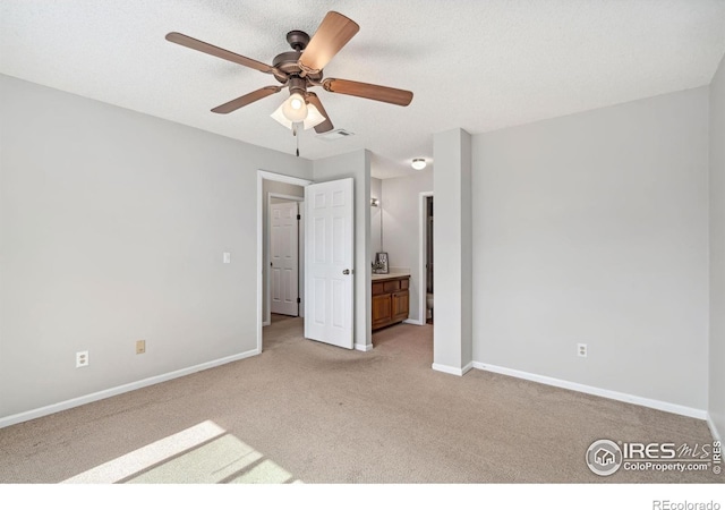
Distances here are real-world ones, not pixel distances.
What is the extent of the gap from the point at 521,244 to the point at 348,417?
2.18 metres

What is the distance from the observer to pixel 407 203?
19.1 feet

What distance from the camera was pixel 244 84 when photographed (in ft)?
8.22

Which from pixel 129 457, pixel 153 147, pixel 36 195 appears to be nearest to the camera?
pixel 129 457

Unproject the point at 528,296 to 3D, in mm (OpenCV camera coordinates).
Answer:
(1546, 385, 3279)

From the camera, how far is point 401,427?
2375 millimetres

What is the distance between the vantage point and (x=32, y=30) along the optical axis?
191cm

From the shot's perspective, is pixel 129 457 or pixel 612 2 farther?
pixel 129 457

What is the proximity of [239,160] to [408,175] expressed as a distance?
2.83 metres

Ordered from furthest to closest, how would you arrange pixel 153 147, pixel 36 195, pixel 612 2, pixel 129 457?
pixel 153 147 → pixel 36 195 → pixel 129 457 → pixel 612 2

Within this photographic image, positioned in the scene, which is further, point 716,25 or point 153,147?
point 153,147

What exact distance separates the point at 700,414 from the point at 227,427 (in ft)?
10.9

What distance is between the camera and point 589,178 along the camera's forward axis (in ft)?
9.71

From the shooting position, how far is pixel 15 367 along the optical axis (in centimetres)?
242

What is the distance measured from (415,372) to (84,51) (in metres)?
3.49

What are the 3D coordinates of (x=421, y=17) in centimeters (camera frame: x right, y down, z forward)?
(30, -121, 180)

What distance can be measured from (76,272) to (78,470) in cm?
145

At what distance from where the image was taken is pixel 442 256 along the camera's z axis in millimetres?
3484

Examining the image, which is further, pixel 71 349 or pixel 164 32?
pixel 71 349

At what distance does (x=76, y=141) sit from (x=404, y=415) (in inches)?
127

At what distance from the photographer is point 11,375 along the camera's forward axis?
7.91 feet

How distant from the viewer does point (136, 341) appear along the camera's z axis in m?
3.03

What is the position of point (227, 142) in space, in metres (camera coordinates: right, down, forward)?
(-1.42, -1.18, 3.68)
